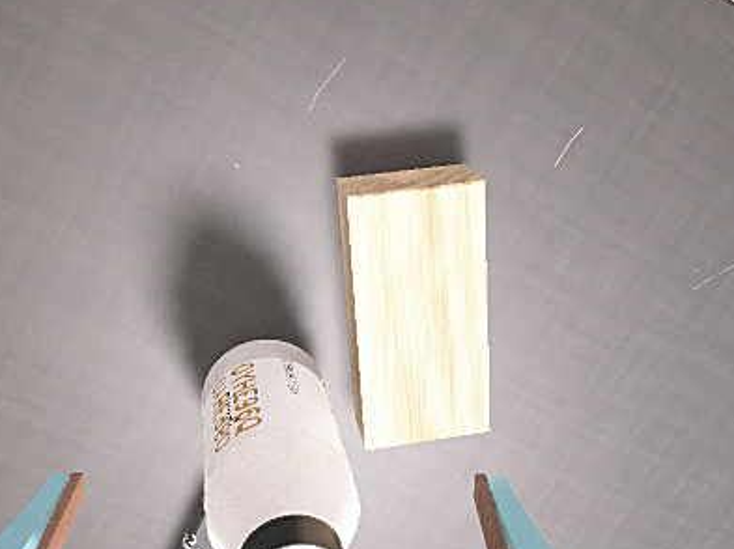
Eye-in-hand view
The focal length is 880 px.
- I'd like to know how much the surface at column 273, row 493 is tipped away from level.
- Roughly 64°.
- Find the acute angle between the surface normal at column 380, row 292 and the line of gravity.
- Roughly 0°.
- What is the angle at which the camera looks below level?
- Roughly 66°.
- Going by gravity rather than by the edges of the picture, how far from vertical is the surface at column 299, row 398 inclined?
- Roughly 0°.
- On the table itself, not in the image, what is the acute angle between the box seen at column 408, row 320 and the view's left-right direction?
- Roughly 86°.
